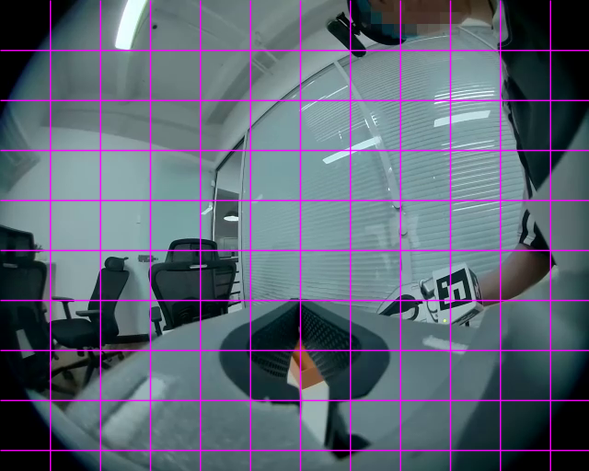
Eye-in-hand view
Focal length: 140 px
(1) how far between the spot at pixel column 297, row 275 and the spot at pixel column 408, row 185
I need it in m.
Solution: 0.651m
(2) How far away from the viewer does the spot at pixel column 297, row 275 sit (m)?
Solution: 0.723m
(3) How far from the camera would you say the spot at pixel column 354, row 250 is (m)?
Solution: 0.547m
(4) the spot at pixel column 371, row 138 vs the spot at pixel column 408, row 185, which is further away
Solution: the spot at pixel column 371, row 138
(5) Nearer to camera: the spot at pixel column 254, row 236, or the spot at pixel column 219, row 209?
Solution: the spot at pixel column 254, row 236
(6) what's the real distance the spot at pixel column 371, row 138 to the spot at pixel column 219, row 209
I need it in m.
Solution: 1.914m
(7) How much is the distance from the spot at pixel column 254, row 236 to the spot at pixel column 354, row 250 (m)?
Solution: 0.702m
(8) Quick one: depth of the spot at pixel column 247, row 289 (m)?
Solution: 1.018m
